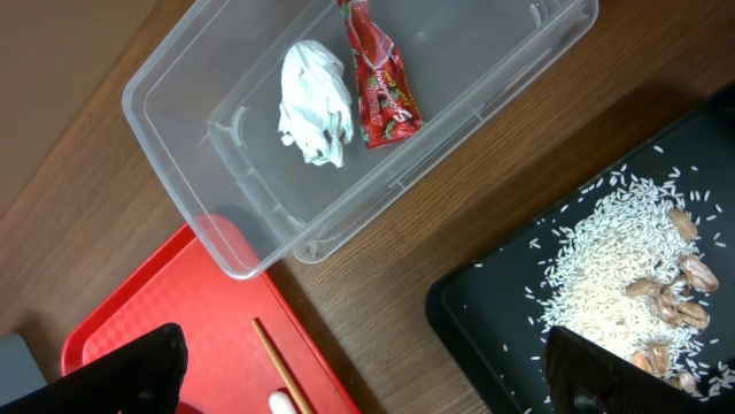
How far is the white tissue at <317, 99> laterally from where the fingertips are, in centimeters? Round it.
I need to move sideways to line up with the white tissue at <317, 99>, and the move is 4 cm left.
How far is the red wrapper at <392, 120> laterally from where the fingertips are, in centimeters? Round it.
I need to move sideways to line up with the red wrapper at <392, 120>, and the move is 2 cm right.
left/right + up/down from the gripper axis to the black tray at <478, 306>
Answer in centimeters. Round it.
The alignment correction needed for the black tray at <478, 306> in the gripper's own frame is 9 cm right and 13 cm down.
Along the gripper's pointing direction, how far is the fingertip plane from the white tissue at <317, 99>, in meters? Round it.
Along the tool axis, the white tissue at <317, 99> sits beyond the tool tip by 0.25 m.
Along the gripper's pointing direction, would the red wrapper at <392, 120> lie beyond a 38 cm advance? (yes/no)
no
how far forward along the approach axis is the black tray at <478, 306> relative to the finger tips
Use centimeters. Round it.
In the gripper's forward direction, the gap from the tips to the black tray at <478, 306> measures 17 cm.
